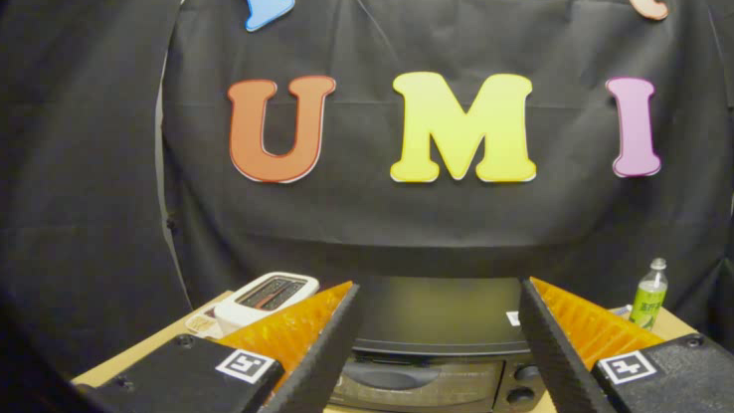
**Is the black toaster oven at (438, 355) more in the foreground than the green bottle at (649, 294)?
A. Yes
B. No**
A

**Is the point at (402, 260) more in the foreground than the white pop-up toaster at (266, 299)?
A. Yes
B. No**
B

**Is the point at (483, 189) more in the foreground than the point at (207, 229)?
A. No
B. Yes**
B

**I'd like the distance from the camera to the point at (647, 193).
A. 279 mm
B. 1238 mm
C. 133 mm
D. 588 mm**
D

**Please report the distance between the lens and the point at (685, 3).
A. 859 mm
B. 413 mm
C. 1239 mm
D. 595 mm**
B

